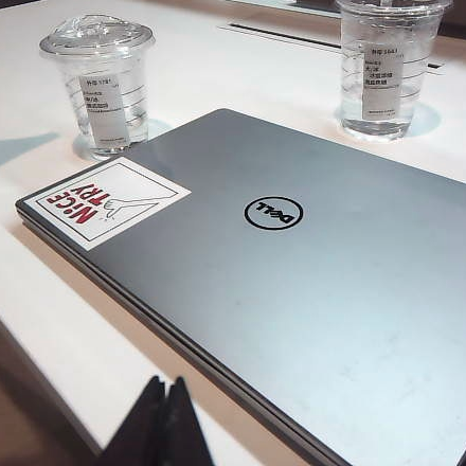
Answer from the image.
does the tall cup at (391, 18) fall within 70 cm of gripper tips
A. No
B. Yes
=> B. Yes
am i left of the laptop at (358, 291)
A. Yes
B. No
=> A. Yes
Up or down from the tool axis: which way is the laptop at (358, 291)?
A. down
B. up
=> A. down
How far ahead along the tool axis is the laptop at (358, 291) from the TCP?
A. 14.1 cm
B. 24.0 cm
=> A. 14.1 cm
